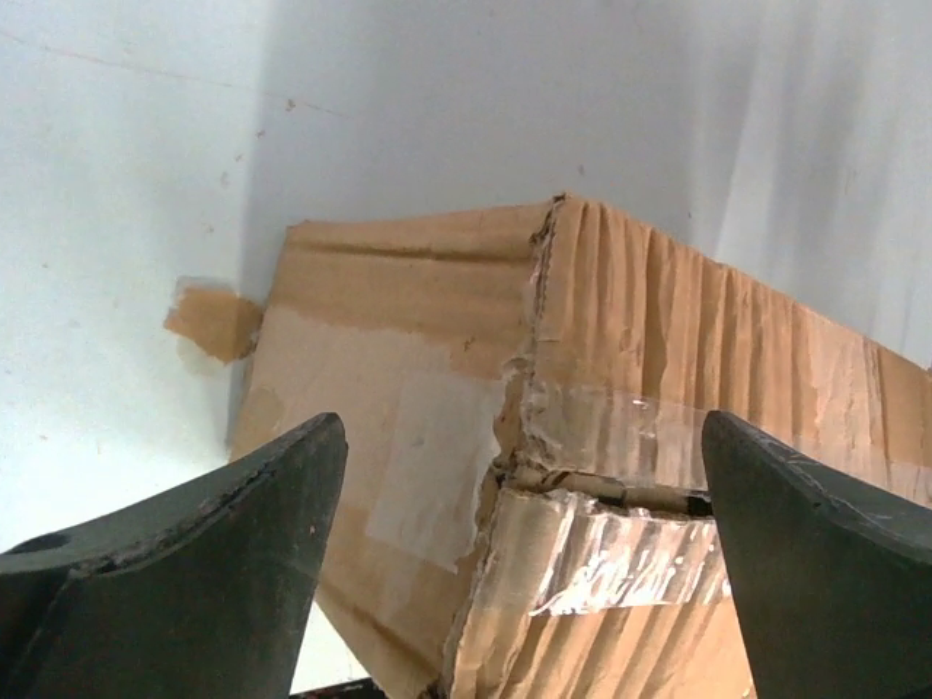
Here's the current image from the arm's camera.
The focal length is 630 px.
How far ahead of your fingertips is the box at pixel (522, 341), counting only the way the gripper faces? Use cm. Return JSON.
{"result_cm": 1.7}
